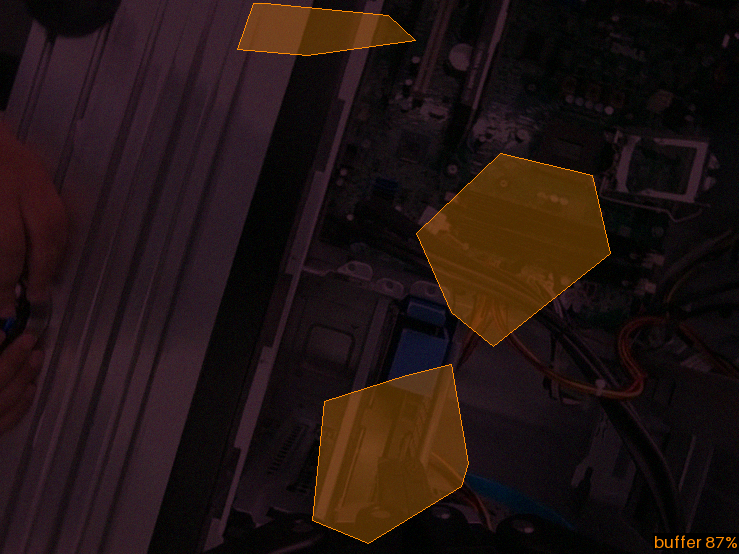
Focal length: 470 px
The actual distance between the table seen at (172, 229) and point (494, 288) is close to 25.0 cm.
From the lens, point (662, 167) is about 34.2 cm away.
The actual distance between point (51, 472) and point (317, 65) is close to 37.6 cm.
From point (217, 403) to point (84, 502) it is 27.2 cm.
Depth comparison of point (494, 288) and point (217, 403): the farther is point (494, 288).
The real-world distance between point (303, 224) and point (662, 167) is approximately 29.0 cm.
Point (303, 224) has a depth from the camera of 19.7 cm.
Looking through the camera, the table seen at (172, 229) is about 36.9 cm away.
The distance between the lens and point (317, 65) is 19.1 cm.
